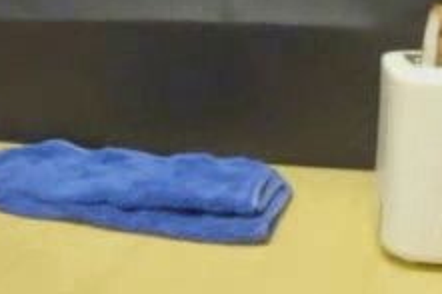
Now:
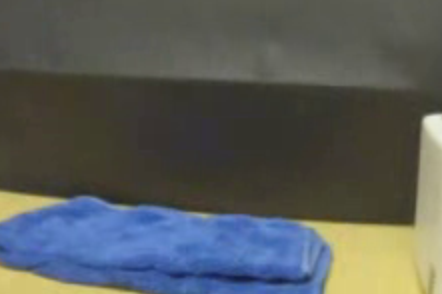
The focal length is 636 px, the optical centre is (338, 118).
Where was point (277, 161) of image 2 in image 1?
[241, 103]
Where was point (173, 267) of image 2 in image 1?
[125, 200]
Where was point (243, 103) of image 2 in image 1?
[208, 45]
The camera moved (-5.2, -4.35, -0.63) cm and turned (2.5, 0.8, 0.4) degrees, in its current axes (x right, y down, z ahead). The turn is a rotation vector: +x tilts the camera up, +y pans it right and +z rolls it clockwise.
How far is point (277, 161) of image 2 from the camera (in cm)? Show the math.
In image 1: (241, 103)
Lens distortion: too large to triangulate
Estimated depth ≈ 74.7 cm
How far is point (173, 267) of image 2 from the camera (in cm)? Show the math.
In image 1: (125, 200)
Lens distortion: too large to triangulate
Estimated depth ≈ 55.7 cm
